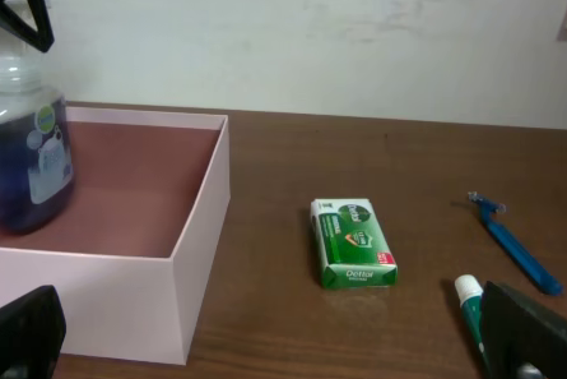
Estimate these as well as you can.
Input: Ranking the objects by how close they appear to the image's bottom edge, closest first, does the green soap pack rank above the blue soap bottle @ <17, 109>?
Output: yes
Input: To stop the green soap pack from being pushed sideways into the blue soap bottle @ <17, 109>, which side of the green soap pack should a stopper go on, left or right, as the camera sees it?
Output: left
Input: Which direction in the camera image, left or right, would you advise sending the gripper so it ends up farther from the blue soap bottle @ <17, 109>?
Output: right
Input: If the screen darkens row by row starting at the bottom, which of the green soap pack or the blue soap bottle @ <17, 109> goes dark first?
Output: the green soap pack
